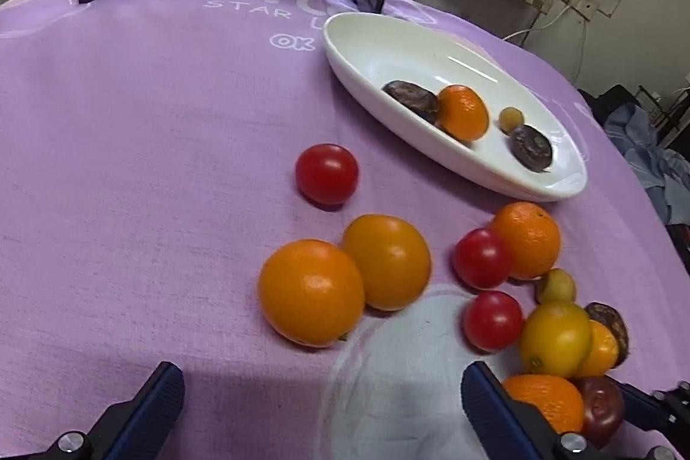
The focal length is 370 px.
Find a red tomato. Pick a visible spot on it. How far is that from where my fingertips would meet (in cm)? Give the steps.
Where the fingertips would meet: at (320, 363), depth ~ 13.1 cm
Red tomato: at (325, 170), depth ~ 16.5 cm
Forward = object depth - fingertip depth = 16.5 - 13.1 = 3.4 cm
Right of the fingertips ~ 0.2 cm
Down from the fingertips ~ -8.0 cm
Distance = sqrt(forward**2 + right**2 + down**2) = sqrt(3.4**2 + 0.2**2 + (-8.0)**2) = 8.7 cm
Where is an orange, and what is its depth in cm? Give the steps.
Location: (308, 285)
Edge pixels: (281, 247), (340, 336)
Size in the image = sqrt((340 - 281)**2 + (336 - 247)**2) = 107 px
Actual size ~ 3.6 cm
Depth = focal length * actual size / size in the image = 370 * 3.6 / 107 = 12.4 cm
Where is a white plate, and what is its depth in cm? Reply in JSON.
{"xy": [372, 51], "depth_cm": 29.3}
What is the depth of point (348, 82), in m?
0.21
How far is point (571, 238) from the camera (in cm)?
24.4
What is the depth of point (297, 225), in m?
0.17
